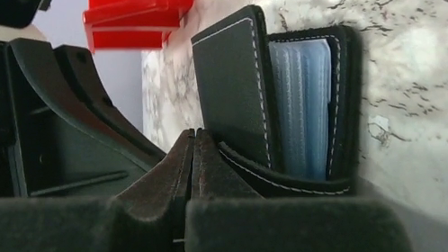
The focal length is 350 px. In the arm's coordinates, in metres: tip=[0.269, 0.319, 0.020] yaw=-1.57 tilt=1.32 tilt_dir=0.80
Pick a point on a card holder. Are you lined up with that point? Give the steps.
Card holder: at (279, 94)
Spot straight below the gripper: (263, 131)
Gap right in the image ≈ 0.040 m
Gap up in the image ≈ 0.022 m
Image right, in the arm's axes = (cos(yaw), sin(yaw)) = (cos(-1.57), sin(-1.57)) = (0.001, -1.000)
Image up, in the arm's axes = (-sin(yaw), cos(yaw)) = (1.000, 0.001)
Move = gap right × image right + gap up × image up = 0.040 × (0.001, -1.000) + 0.022 × (1.000, 0.001) = (0.022, -0.040) m
Target = tip + move = (0.269, 0.319) + (0.022, -0.040) = (0.291, 0.279) m
Distance to move = √(0.022² + (-0.040)²) = 0.046 m
Lined up (within 0.02 m)? 0.046 ≥ 0.02, so no
